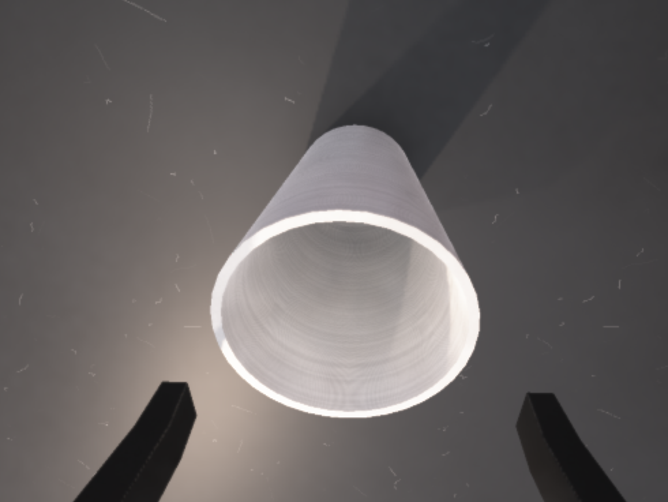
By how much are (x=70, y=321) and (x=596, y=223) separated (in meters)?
0.32

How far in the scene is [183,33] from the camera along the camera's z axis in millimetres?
202

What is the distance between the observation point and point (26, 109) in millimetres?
226

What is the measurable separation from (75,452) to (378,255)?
31.9 centimetres

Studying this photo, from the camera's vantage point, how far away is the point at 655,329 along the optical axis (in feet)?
0.88

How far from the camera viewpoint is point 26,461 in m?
0.38

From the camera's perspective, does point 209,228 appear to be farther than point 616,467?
No

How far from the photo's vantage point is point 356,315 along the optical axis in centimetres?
19.1

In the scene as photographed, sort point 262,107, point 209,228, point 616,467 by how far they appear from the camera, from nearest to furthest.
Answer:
point 262,107, point 209,228, point 616,467

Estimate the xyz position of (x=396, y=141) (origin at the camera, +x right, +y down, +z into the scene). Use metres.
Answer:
(0.030, -0.052, 0.220)

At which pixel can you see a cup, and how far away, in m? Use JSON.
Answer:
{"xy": [346, 287], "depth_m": 0.205}

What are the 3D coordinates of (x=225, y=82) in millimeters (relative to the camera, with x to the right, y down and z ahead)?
(-49, -76, 212)

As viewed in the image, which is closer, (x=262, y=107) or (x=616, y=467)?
(x=262, y=107)

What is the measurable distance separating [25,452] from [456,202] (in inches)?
15.47

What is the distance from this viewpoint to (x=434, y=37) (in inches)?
7.71

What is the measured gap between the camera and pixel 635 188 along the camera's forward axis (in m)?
0.22

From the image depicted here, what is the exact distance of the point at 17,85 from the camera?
8.65 inches

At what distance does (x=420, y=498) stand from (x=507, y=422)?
4.45 inches
